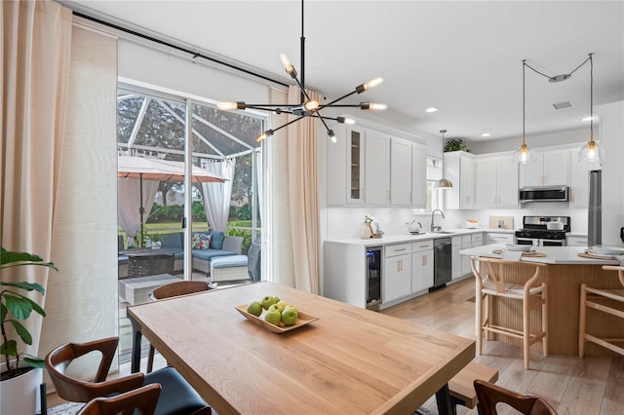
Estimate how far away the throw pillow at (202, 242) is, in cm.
333.4
